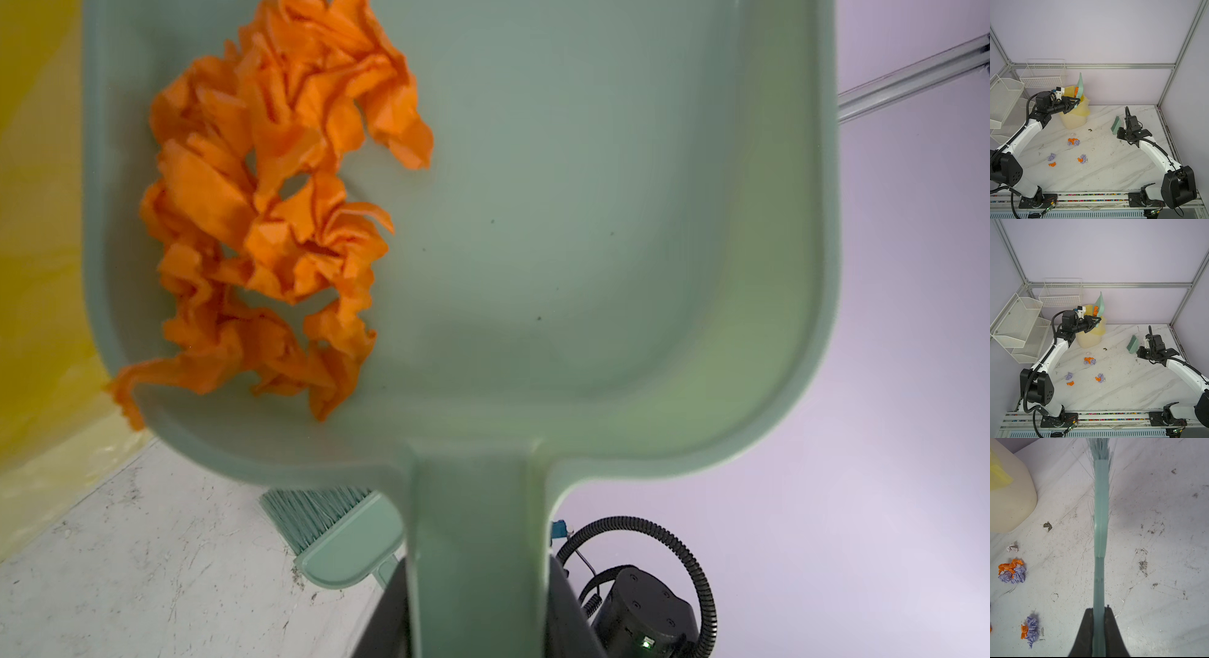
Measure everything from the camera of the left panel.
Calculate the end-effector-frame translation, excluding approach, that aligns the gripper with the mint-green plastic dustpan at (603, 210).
Right 0.03 m, up 0.07 m.
